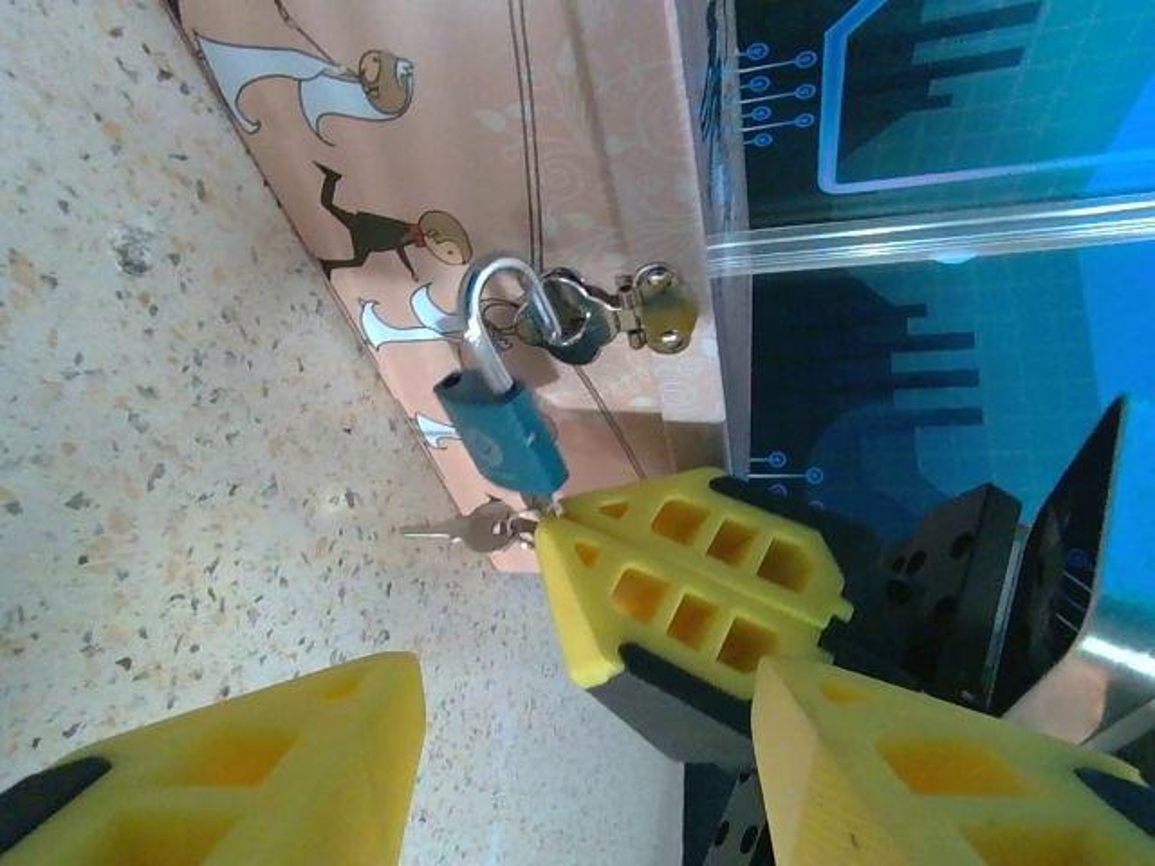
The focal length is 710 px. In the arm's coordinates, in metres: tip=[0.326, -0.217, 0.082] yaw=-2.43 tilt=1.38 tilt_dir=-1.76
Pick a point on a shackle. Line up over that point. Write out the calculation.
Shackle: at (491, 368)
Spot straight below the gripper: (147, 664)
Error right in the image ≈ 0.024 m
Error up in the image ≈ 0.053 m
Image right, in the arm's axes = (cos(yaw), sin(yaw)) = (cos(-2.43), sin(-2.43)) = (-0.757, -0.653)
Image up, in the arm's axes = (-sin(yaw), cos(yaw)) = (0.653, -0.757)
Move = error right × image right + error up × image up = 0.024 × (-0.757, -0.653) + 0.053 × (0.653, -0.757) = (0.016, -0.056) m
Target = tip + move = (0.326, -0.217) + (0.016, -0.056) = (0.342, -0.273) m
Length of the move = √(0.016² + (-0.056)²) = 0.058 m
Lined up before the move (within 0.02 m)? 0.058 ≥ 0.02, so no
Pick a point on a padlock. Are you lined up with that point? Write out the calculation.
Padlock: at (498, 423)
Spot straight below the gripper: (147, 664)
Error right in the image ≈ 0.031 m
Error up in the image ≈ 0.043 m
Image right, in the arm's axes = (cos(yaw), sin(yaw)) = (cos(-2.43), sin(-2.43)) = (-0.757, -0.653)
Image up, in the arm's axes = (-sin(yaw), cos(yaw)) = (0.653, -0.757)
Move = error right × image right + error up × image up = 0.031 × (-0.757, -0.653) + 0.043 × (0.653, -0.757) = (0.005, -0.053) m
Target = tip + move = (0.326, -0.217) + (0.005, -0.053) = (0.331, -0.270) m
Length of the move = √(0.005² + (-0.053)²) = 0.053 m
Lined up (within 0.02 m)? 0.053 ≥ 0.02, so no
